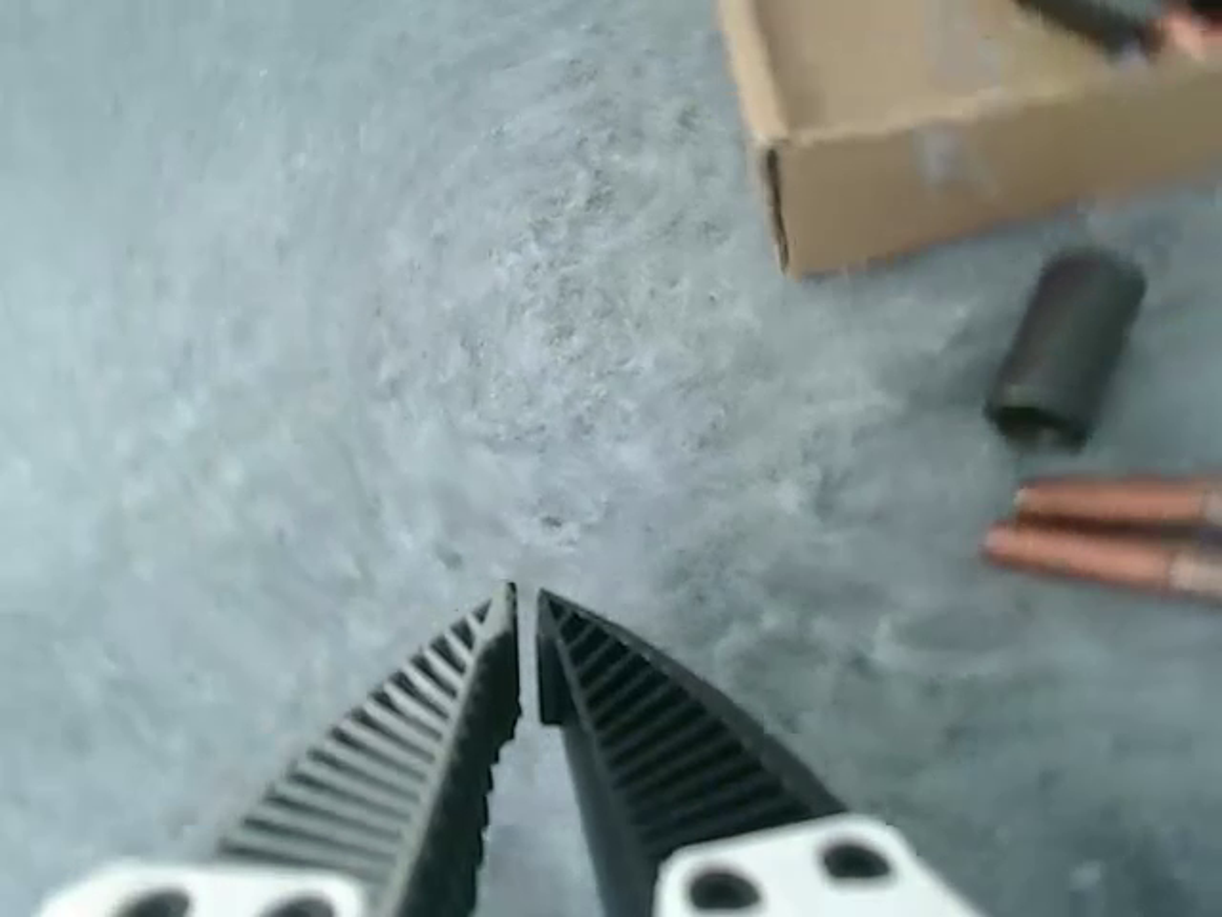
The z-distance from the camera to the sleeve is 6 inches.
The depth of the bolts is 5 inches.
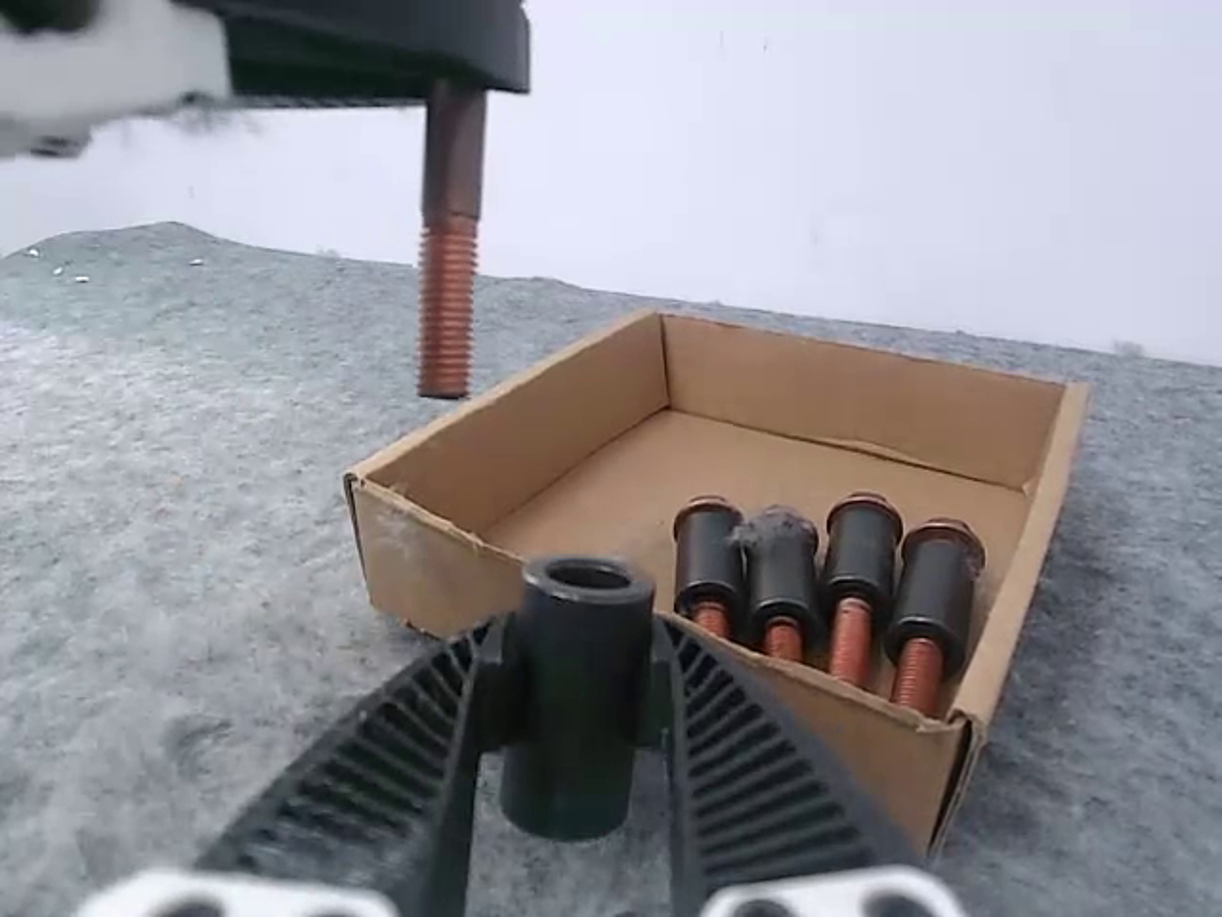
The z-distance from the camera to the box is 10 inches.
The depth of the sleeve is 4 inches.
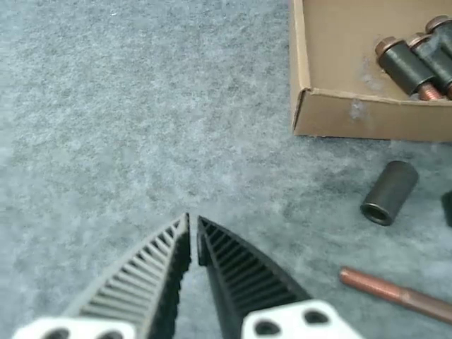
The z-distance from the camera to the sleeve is 6 inches.
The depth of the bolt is 6 inches.
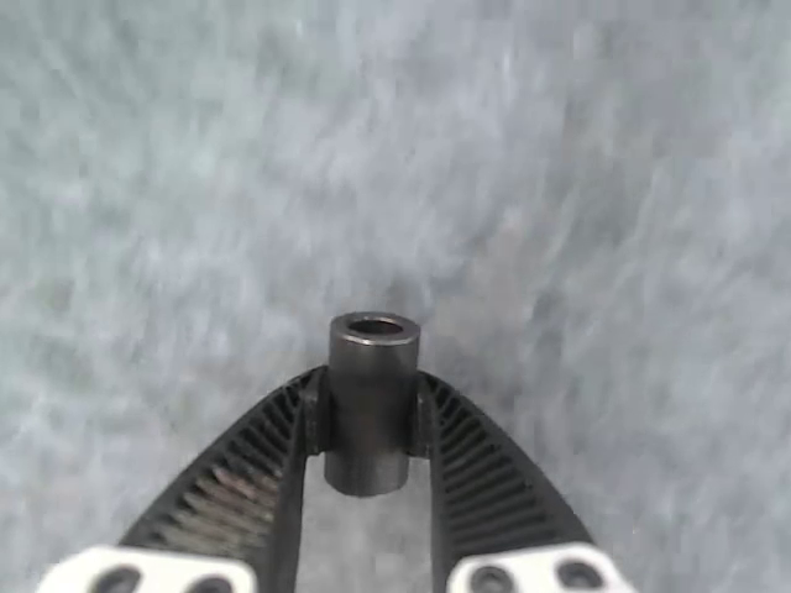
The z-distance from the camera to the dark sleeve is 4 inches.
